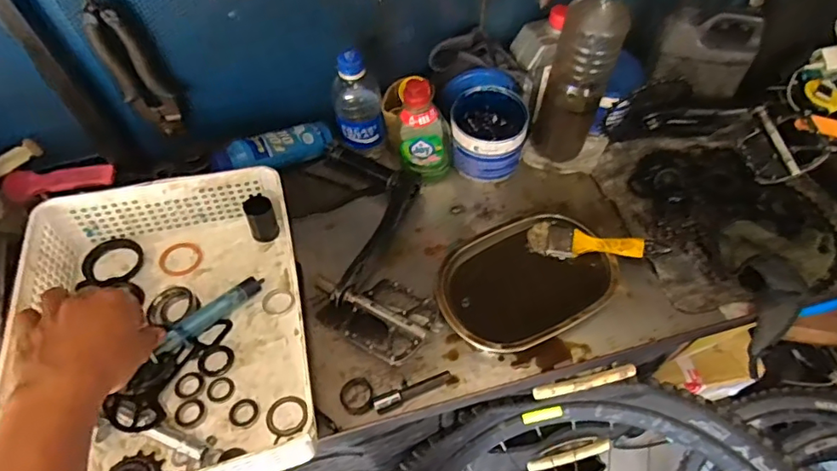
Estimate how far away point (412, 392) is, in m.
0.546
